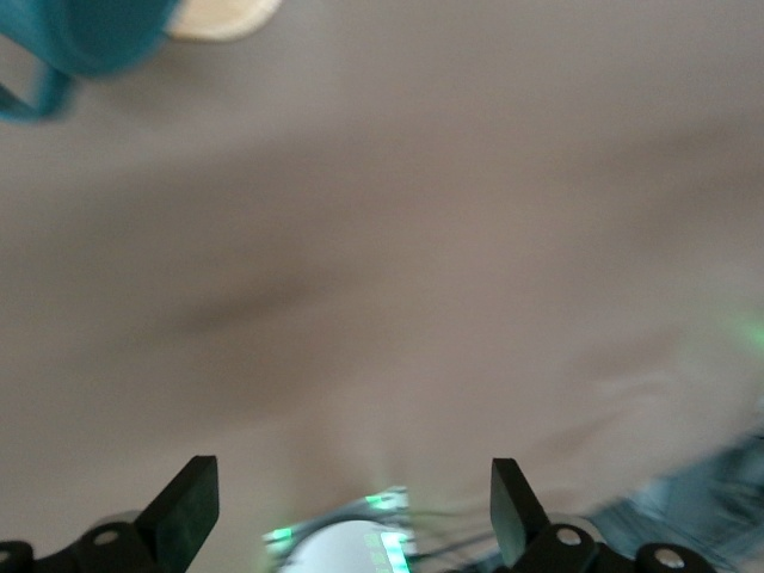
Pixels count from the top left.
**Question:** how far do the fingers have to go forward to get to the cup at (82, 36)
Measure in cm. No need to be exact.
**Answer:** Approximately 9 cm.

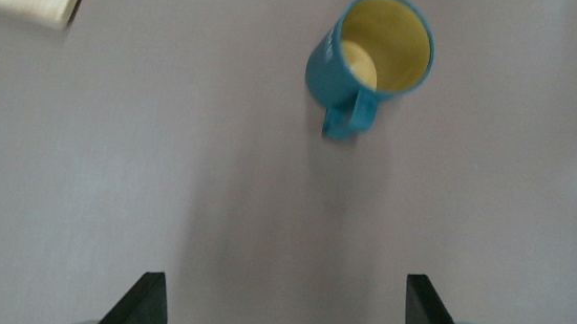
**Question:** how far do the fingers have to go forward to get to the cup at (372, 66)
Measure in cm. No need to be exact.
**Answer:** Approximately 22 cm.

